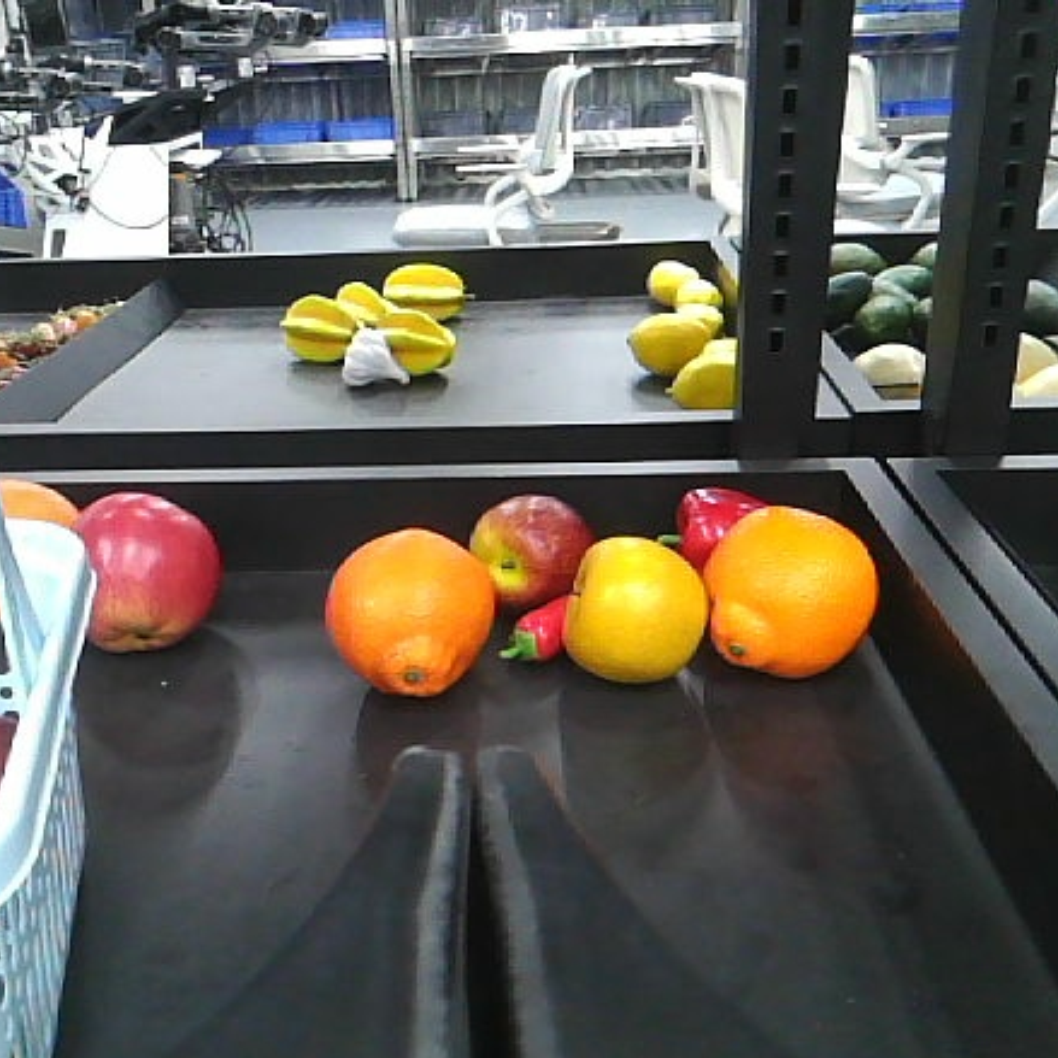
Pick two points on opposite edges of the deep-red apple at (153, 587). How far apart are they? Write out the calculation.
Actual size: about 9.4 cm
Endpoints: (143, 494), (160, 648)
Apparent size = sqrt((160 - 143)^2 + (648 - 494)^2) = 155 px
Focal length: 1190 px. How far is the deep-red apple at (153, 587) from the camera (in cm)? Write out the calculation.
Depth = focal length * actual size / apparent size = 1190 * 9.4 / 155 = 72.2 cm
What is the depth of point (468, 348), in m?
1.370
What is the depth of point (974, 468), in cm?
78.4
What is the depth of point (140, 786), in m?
0.608
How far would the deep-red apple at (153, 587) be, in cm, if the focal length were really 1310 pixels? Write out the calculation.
Depth = focal length * actual size / apparent size = 1310 * 9.4 / 155 = 79.4 cm
